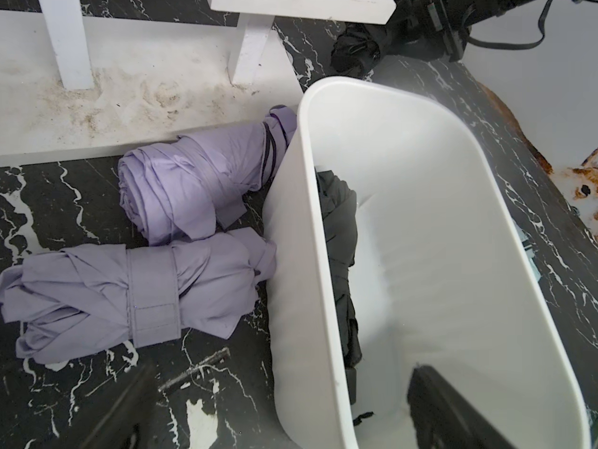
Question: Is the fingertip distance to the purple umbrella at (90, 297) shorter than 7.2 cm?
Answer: No.

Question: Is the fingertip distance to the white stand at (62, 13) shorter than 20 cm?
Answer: No.

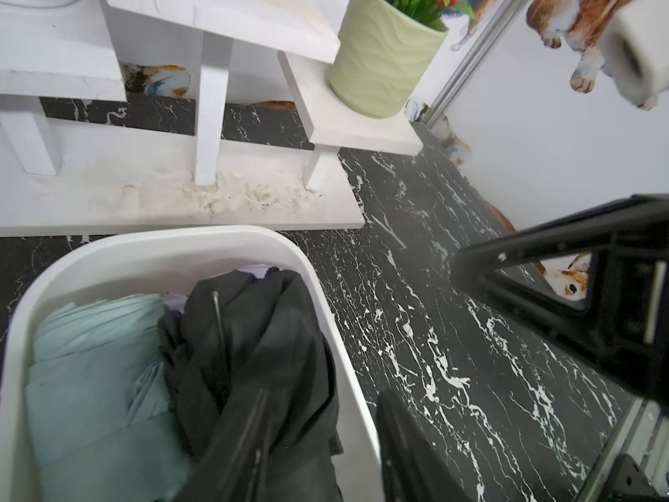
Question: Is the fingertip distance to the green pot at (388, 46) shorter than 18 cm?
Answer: No.

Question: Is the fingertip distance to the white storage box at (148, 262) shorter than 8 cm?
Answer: No.

